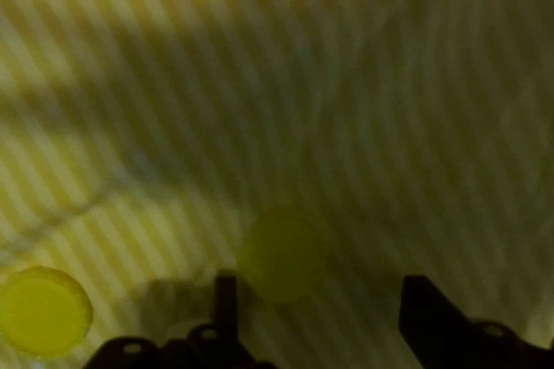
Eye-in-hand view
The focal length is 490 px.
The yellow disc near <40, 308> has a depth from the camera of seven inches.
